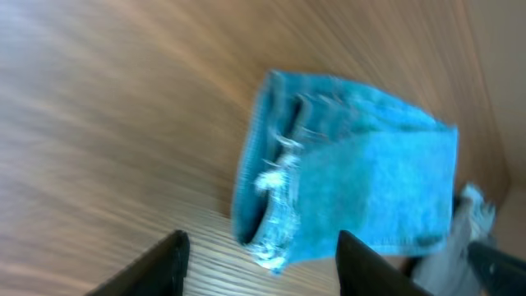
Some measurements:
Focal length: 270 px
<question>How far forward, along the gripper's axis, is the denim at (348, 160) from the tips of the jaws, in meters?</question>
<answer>0.218</answer>
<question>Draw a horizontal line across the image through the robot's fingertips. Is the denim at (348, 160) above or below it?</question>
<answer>above</answer>
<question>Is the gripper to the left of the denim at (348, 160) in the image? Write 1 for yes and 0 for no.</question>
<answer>1</answer>
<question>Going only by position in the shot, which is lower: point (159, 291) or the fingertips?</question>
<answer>point (159, 291)</answer>
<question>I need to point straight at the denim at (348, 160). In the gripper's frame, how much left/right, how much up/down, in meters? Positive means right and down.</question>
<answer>[0.104, 0.086]</answer>
